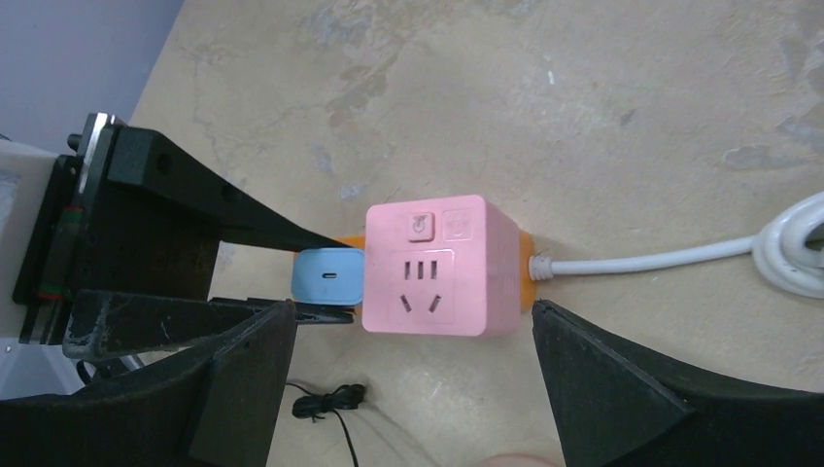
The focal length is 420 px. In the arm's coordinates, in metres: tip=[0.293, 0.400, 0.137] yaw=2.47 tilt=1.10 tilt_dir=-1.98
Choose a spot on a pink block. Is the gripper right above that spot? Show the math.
Pink block: at (441, 289)
Going straight down, the gripper lands at: (446, 317)
Error right in the picture ~ -0.003 m
Error up in the picture ~ 0.012 m
Picture right, in the arm's axes = (cos(yaw), sin(yaw)) = (cos(2.47), sin(2.47)) = (-0.783, 0.622)
Picture up, in the arm's axes = (-sin(yaw), cos(yaw)) = (-0.622, -0.783)
Move = error right * picture right + error up * picture up = -0.003 * (-0.783, 0.622) + 0.012 * (-0.622, -0.783) = (-0.005, -0.011) m
Goal = tip + move = (0.293, 0.400) + (-0.005, -0.011) = (0.288, 0.389) m
Length of the move = sqrt((-0.005)**2 + (-0.011)**2) = 0.012 m
Lined up (within 0.02 m)? 0.012 < 0.02, so yes
